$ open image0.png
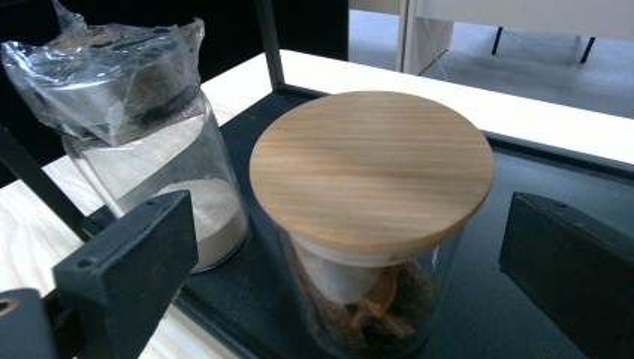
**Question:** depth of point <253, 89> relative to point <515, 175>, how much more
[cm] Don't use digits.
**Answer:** Fifteen centimetres

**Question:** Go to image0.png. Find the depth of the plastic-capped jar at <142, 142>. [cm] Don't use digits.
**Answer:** Twelve centimetres

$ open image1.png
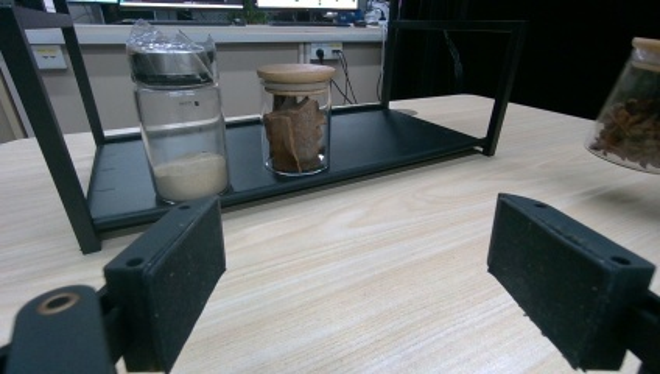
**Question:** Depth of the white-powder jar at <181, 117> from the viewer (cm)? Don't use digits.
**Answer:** Twenty-two centimetres

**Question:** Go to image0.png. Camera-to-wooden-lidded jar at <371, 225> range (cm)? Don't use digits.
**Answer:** Seven centimetres

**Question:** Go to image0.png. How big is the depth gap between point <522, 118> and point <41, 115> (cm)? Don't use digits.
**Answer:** Sixteen centimetres

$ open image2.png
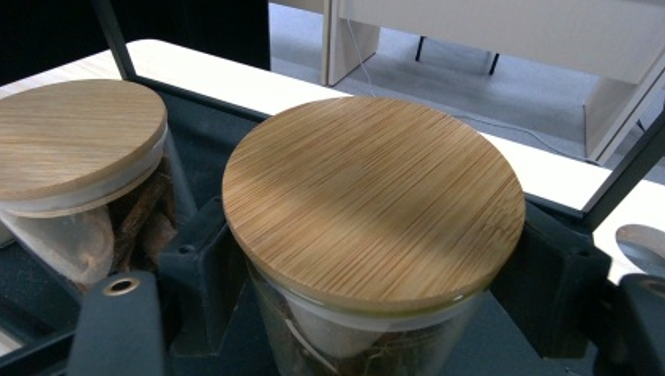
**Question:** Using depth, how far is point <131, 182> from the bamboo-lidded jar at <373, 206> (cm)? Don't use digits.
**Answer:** Nine centimetres

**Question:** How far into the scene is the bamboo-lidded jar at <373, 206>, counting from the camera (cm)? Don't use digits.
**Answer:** Six centimetres

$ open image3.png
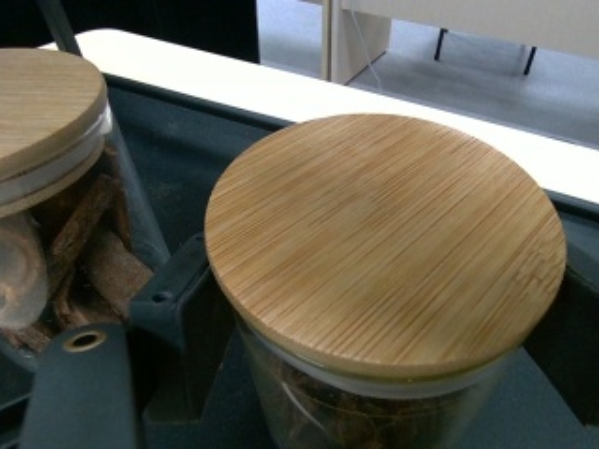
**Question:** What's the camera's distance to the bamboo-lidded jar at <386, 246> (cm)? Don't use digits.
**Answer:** Six centimetres

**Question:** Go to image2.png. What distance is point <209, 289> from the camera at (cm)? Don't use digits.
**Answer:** Seven centimetres

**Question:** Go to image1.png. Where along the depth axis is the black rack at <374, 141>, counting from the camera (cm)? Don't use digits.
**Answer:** Forty centimetres

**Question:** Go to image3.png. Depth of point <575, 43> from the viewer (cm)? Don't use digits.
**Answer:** One hundred fourteen centimetres

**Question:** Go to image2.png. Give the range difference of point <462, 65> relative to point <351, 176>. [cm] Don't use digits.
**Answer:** One hundred ninety-four centimetres

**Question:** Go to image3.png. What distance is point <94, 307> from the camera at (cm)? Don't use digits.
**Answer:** Fourteen centimetres

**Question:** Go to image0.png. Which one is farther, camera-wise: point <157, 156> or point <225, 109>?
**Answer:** Point <225, 109>

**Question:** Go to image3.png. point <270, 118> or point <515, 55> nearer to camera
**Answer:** Point <270, 118>

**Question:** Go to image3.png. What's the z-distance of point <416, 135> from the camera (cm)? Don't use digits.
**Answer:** Eight centimetres

